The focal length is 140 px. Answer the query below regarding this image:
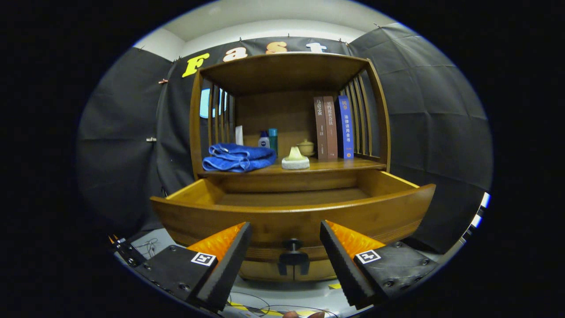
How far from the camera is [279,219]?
0.558ft

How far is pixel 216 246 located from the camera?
0.09 m

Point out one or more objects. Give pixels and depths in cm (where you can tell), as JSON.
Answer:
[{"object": "open drawer", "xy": [291, 212], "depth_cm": 16.8}, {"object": "blue towel", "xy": [238, 157], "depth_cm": 37.2}, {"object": "counter", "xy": [335, 165]}]

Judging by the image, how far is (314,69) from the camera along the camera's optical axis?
390 mm

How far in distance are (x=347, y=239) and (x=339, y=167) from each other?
0.887ft

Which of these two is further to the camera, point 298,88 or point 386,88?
point 386,88

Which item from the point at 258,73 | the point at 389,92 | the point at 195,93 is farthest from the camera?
the point at 389,92

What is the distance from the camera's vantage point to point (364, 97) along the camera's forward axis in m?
0.39

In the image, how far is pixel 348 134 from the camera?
0.47 metres

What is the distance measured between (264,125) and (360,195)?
53.1 centimetres

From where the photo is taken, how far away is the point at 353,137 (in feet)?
1.71

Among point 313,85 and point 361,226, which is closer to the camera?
point 361,226

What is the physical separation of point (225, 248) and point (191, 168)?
3.942 feet

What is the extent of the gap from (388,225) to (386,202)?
0.06m

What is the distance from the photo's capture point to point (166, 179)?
996 mm

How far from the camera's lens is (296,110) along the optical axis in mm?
643

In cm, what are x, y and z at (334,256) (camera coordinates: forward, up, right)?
(8.5, -8.1, 3.7)

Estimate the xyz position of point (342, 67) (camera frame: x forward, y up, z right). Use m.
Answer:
(0.356, 0.381, 0.193)
